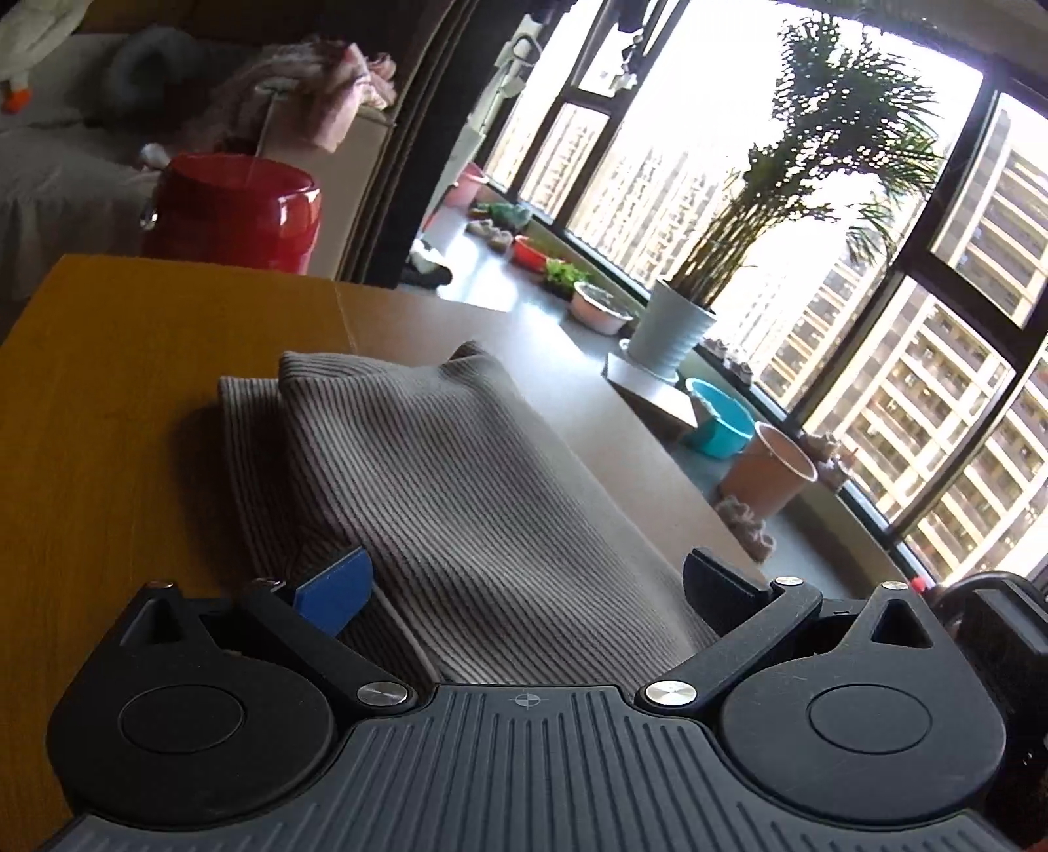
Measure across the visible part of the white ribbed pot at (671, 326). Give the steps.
Real size ~ 25.6 cm
Opposite edges: (641, 317), (691, 349)
Apparent size = sqrt((691 - 641)**2 + (349 - 317)**2) = 59 px
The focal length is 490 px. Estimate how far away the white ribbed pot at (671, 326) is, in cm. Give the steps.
Distance = focal length * real size / apparent size = 490 * 25.6 / 59 = 212.6 cm
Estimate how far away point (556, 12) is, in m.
2.49
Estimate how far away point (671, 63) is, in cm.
227.7
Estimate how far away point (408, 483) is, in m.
0.22
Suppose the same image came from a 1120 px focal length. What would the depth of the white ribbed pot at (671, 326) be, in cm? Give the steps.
Distance = focal length * real size / apparent size = 1120 * 25.6 / 59 = 486.0 cm
